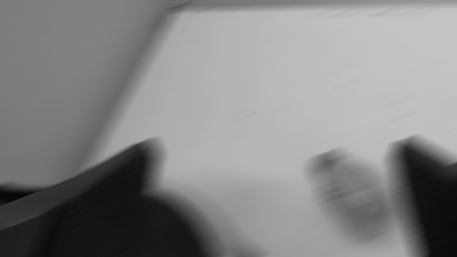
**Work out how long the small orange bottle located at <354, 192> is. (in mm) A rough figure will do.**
Roughly 125 mm

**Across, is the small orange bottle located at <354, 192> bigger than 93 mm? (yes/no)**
No

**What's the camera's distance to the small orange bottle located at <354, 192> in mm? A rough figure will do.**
Roughly 472 mm

